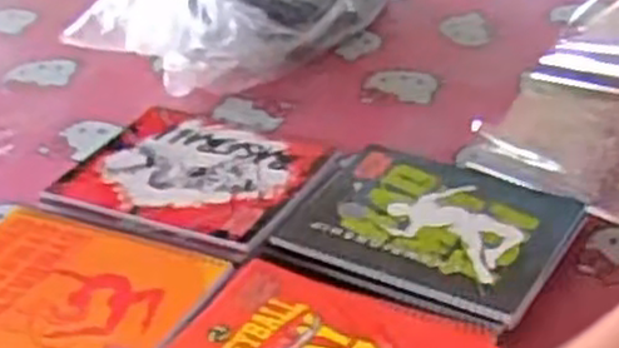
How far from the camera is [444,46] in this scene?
1.002 m

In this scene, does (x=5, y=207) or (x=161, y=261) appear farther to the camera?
(x=5, y=207)

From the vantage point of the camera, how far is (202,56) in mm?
946

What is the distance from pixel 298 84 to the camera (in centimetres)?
93.5

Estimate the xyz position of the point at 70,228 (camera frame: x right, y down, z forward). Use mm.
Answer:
(-182, 43, 734)

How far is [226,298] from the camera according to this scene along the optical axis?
0.640 metres

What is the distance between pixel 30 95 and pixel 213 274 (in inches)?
16.31

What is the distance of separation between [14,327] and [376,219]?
265 millimetres

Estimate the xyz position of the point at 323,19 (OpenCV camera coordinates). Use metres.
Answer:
(0.018, -0.166, 1.003)

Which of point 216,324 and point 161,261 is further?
point 161,261

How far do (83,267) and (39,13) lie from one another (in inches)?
21.17

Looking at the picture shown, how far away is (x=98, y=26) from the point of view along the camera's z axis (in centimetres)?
93.7

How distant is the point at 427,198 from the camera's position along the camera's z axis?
71.7 cm

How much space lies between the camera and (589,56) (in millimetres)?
949

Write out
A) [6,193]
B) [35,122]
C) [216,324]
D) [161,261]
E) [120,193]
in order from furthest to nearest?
[35,122] > [6,193] > [120,193] > [161,261] > [216,324]

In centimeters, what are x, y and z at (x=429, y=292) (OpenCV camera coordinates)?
(8.4, 8.3, 63.1)

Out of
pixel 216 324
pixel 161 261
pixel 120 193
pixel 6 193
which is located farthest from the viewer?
pixel 6 193

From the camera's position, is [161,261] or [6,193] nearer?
[161,261]

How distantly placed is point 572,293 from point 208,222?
28.3 centimetres

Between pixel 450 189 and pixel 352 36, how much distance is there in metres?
0.347

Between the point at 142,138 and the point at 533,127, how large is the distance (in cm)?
34.8

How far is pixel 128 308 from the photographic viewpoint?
2.123 feet

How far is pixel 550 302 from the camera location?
0.639 m
